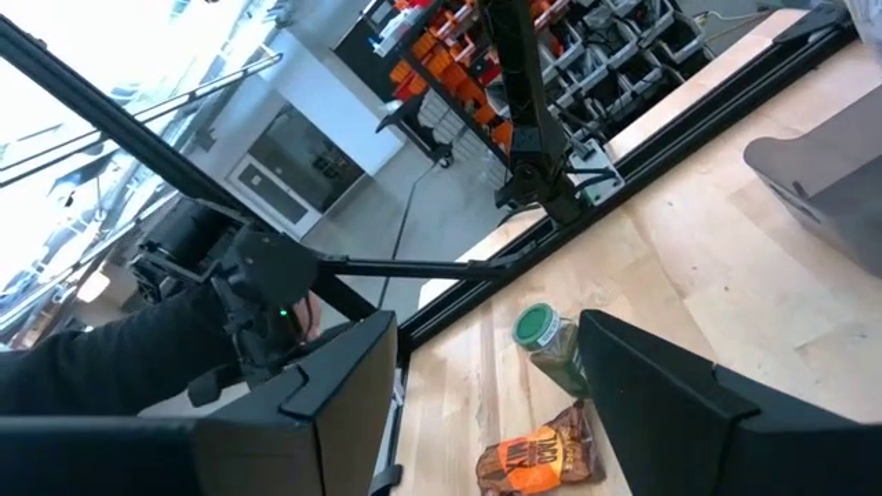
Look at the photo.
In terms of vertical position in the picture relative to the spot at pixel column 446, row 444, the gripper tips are further up.
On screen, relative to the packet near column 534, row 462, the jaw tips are higher.
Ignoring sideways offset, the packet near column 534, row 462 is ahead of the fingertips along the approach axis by 8.5 inches.
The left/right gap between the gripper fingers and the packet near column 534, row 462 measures 2.8 inches to the right.
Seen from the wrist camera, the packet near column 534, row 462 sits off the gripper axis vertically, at 10.5 inches down.
